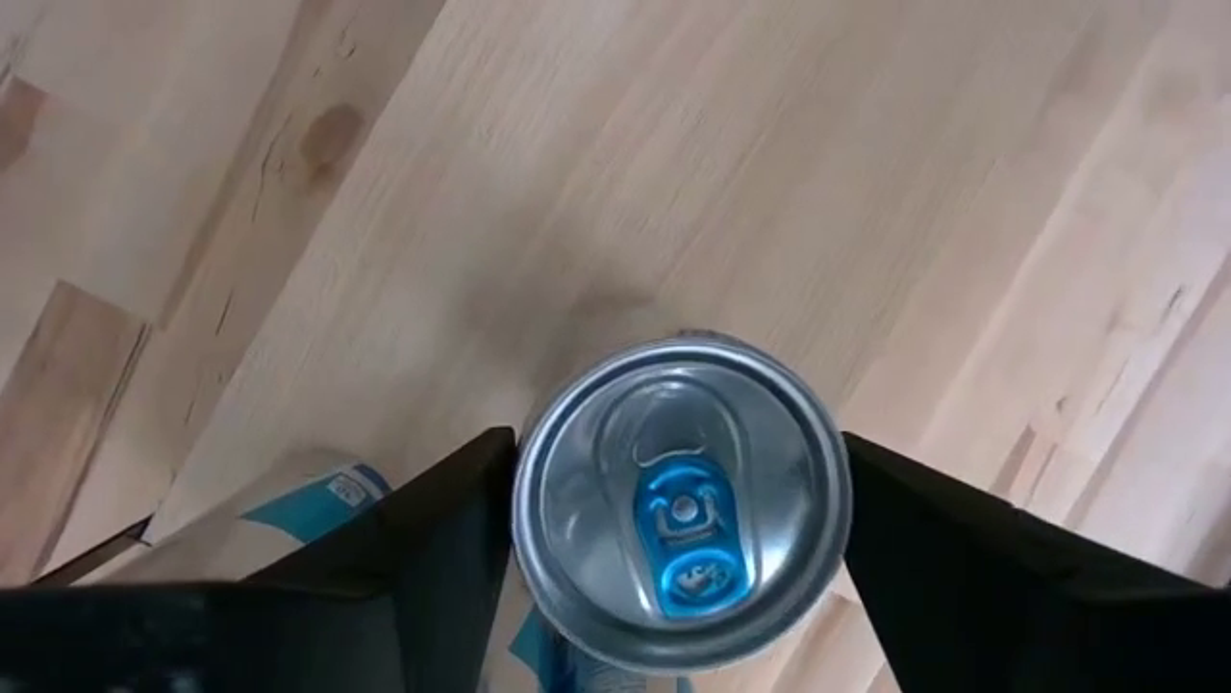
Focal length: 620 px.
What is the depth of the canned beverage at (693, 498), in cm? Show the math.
Actual size ≈ 5.1 cm
Edges: (527, 582), (836, 427)
Size in the image = √((836 − 527)² + (582 − 427)²) = 346 px
Depth = focal length × actual size / size in the image = 620 × 5.1 / 346 = 9.1 cm
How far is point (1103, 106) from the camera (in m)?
0.280
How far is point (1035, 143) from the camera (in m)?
0.279
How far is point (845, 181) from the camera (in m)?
0.228
